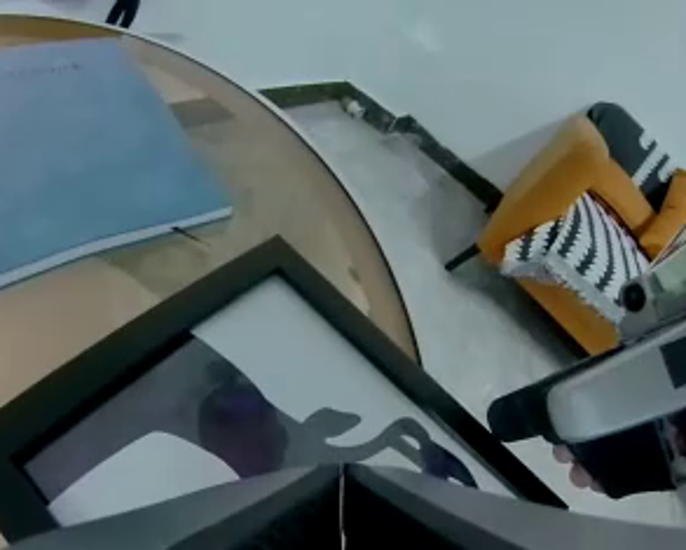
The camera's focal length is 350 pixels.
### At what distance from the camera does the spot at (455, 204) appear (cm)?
137.1 centimeters

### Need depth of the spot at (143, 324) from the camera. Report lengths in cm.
11.7 centimeters

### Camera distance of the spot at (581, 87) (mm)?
1091 millimeters

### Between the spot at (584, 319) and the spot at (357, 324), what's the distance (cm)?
95.8 centimeters

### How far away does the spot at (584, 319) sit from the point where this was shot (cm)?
85.6 centimeters

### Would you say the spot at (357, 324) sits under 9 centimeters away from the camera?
no

